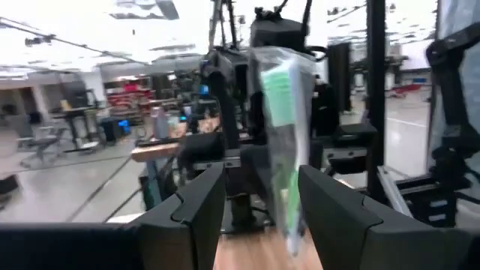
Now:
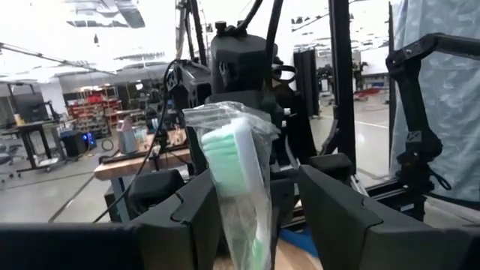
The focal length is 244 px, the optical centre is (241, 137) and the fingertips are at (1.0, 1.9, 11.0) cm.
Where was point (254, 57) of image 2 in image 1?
[290, 36]
